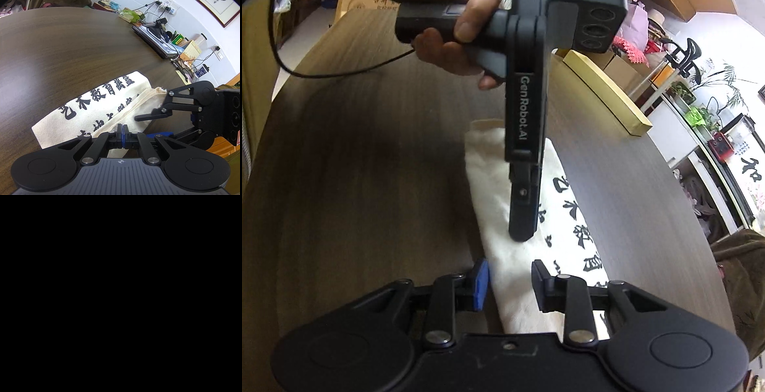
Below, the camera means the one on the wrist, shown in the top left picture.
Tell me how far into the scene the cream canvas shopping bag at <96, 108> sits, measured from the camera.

Roughly 18.2 centimeters.

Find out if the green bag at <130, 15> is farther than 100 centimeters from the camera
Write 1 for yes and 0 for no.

0

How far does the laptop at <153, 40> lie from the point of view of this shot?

Roughly 50.3 centimeters.

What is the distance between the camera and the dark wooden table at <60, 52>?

Roughly 20.5 centimeters.

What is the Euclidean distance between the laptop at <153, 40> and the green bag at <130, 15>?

Roughly 28.2 centimeters.

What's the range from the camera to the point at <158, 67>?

Roughly 42.6 centimeters.

